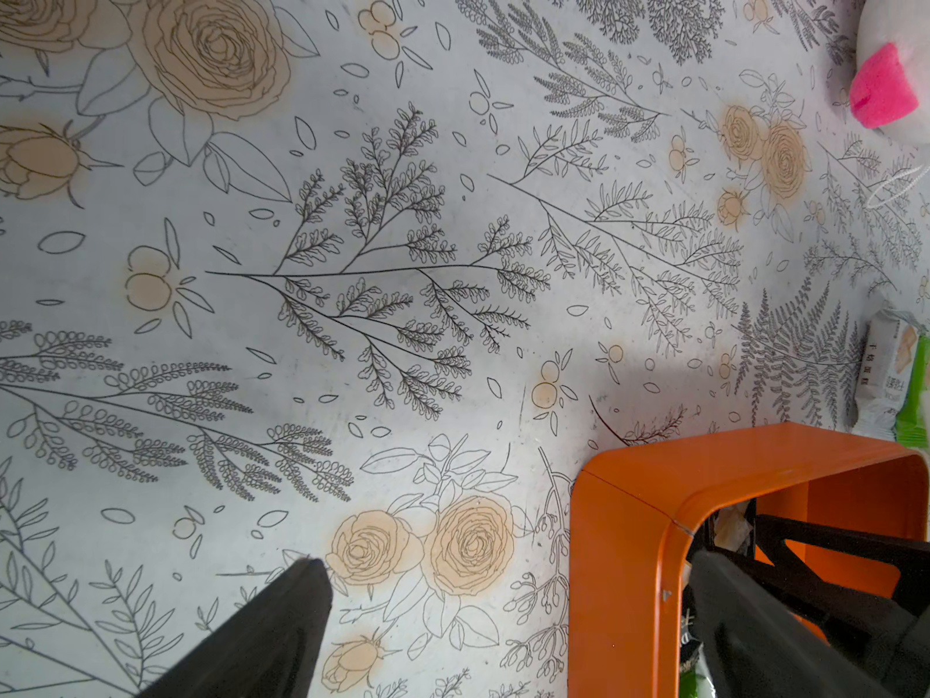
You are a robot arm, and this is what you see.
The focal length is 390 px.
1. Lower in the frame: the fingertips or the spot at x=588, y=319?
In the frame, the fingertips appear lower than the spot at x=588, y=319.
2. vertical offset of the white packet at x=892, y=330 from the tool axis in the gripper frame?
Move the gripper 0.8in down.
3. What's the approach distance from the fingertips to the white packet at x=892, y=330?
It's 7.2in.
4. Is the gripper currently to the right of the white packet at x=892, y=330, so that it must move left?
No.
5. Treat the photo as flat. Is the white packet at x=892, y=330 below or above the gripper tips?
In the photo, the white packet at x=892, y=330 is above the gripper tips.
